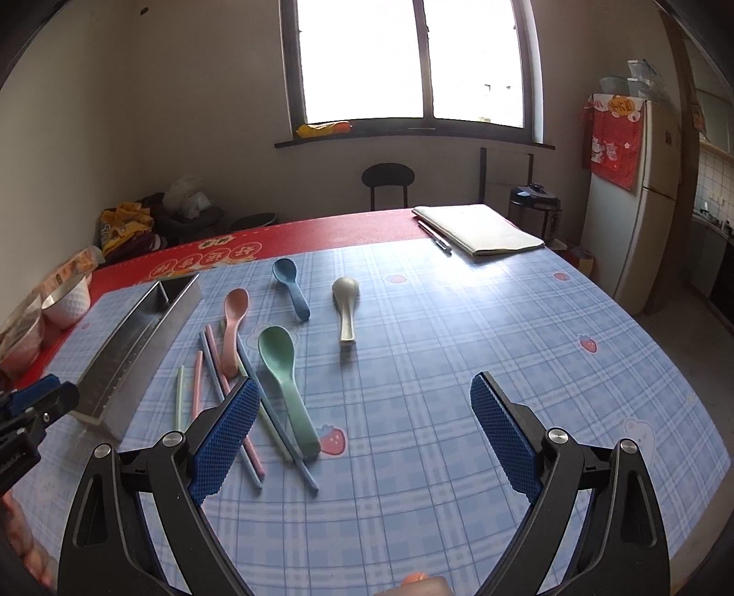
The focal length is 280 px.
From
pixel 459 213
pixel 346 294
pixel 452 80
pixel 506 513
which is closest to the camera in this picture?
pixel 506 513

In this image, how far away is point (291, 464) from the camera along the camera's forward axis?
18.6 cm

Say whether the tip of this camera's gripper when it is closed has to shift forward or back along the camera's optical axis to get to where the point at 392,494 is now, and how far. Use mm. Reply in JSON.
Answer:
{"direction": "forward", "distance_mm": 33}

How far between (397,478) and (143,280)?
0.635 metres

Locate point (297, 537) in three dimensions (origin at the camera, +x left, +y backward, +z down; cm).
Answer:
(4.2, -13.7, 15.3)

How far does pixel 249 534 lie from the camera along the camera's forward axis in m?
0.135

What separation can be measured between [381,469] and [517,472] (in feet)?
0.446

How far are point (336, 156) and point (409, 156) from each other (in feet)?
1.167

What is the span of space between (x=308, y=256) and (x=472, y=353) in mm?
328

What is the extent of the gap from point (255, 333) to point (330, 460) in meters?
0.187

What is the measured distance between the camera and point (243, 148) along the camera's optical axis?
3.647 feet

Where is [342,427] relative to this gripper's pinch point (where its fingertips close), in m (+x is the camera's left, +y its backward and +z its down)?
(0.016, -0.084, 0.061)

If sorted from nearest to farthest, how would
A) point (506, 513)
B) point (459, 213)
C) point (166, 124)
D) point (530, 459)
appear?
point (530, 459) → point (506, 513) → point (459, 213) → point (166, 124)

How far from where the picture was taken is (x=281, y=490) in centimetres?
16.7

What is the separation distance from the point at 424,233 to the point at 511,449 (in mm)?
502

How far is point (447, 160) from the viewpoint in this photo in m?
1.268

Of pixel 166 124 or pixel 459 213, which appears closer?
pixel 459 213

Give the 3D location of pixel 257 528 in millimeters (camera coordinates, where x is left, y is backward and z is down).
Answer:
(72, -140, 154)

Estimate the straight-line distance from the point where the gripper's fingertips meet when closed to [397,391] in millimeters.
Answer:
119

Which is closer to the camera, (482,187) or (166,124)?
(166,124)

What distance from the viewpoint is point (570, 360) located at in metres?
0.235

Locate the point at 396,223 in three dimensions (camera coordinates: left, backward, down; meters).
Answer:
(-0.074, -0.594, -0.177)

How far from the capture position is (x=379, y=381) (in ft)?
0.820

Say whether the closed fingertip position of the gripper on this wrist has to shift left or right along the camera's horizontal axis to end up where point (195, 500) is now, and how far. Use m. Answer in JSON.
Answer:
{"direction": "left", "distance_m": 0.044}

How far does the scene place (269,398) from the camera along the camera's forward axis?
0.239 meters

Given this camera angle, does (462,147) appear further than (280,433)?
Yes

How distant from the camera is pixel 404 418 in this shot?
0.702 feet
